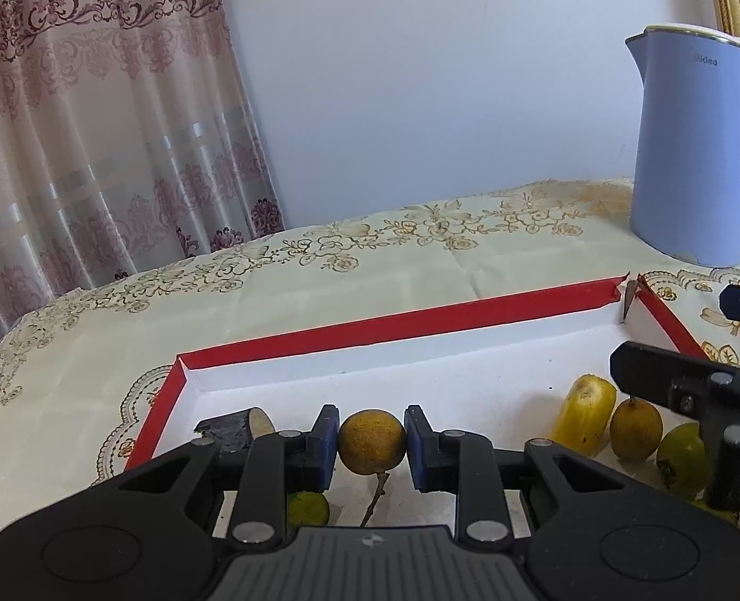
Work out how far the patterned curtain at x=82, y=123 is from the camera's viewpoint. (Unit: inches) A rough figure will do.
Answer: 24 in
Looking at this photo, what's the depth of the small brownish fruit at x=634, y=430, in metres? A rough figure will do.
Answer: 0.15 m
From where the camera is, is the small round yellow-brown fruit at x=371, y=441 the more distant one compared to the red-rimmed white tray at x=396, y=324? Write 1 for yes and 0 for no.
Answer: 0
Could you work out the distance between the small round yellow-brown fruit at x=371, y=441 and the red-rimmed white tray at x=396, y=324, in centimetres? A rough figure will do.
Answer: 12 cm
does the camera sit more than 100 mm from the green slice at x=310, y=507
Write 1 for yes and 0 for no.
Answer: 1
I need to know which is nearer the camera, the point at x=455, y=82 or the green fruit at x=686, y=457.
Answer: The green fruit at x=686, y=457
